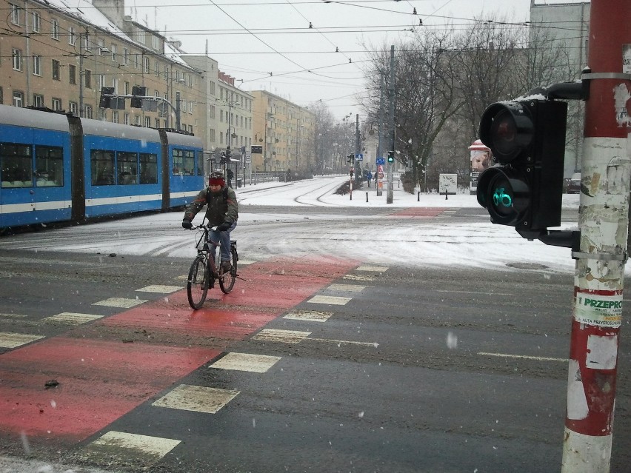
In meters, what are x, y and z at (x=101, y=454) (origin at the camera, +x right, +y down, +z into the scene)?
(-1.43, 1.45, 4.17)

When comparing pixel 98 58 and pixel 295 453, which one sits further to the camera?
pixel 98 58

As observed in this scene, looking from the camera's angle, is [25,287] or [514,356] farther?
[25,287]

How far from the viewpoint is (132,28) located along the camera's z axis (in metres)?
64.0

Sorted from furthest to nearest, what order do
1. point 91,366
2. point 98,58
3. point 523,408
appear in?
point 98,58 > point 91,366 > point 523,408

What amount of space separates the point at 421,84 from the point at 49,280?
3944 cm

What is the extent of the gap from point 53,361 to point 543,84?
137 ft

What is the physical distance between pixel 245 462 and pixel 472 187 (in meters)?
39.4

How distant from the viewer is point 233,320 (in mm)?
8047

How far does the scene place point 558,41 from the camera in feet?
184

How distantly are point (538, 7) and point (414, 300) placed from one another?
6286 cm

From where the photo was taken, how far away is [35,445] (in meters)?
4.29

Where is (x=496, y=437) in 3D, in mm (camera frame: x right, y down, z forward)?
(1297, 1438, 4477)

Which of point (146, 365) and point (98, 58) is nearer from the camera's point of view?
point (146, 365)

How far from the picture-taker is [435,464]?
4.07 m

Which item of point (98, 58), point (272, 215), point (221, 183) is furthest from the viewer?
point (98, 58)

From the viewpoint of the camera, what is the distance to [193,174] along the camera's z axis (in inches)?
1126

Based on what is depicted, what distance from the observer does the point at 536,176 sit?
3.06 m

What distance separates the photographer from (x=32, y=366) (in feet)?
20.0

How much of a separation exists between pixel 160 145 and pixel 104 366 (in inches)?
800

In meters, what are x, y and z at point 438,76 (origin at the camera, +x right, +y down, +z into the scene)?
(8.69, -11.34, 44.28)

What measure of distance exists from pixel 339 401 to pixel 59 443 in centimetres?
216

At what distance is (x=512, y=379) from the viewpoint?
5.77 meters
